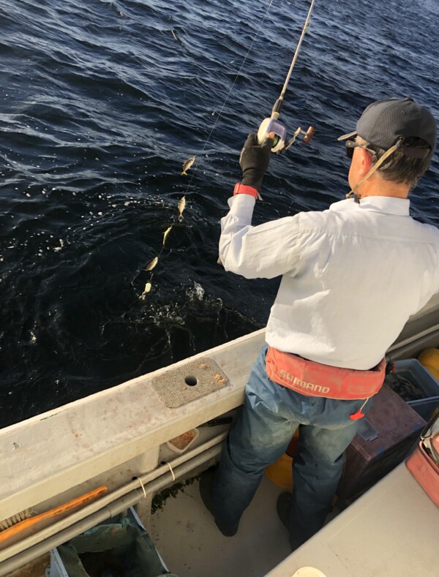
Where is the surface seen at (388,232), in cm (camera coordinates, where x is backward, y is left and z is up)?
(-217, -78, 25)

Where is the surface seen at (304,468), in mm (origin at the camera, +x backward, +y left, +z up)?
(-3035, -542, -1154)

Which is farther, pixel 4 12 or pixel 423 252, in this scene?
pixel 4 12

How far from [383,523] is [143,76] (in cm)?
1026

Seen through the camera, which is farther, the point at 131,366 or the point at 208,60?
the point at 208,60

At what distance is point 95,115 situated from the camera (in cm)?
868

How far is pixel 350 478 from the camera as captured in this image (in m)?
3.36

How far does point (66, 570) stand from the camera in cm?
237

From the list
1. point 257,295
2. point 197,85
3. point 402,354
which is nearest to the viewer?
point 402,354

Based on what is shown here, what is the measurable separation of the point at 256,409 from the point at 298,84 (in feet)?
40.7

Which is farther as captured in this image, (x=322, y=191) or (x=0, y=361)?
(x=322, y=191)

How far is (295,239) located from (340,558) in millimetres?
1679

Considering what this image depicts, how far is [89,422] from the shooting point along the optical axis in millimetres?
2463

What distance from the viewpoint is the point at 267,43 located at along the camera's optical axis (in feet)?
49.1

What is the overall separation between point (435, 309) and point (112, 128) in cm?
649

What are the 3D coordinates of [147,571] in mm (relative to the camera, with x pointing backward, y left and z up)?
(-2703, 412, -1617)

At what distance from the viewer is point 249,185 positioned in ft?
8.58

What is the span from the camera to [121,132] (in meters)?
8.52

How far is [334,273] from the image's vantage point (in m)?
2.13

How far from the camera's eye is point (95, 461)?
232cm

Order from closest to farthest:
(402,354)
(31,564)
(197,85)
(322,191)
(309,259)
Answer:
(309,259)
(31,564)
(402,354)
(322,191)
(197,85)

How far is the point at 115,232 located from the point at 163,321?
1550mm

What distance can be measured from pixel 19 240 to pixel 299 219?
4603 millimetres
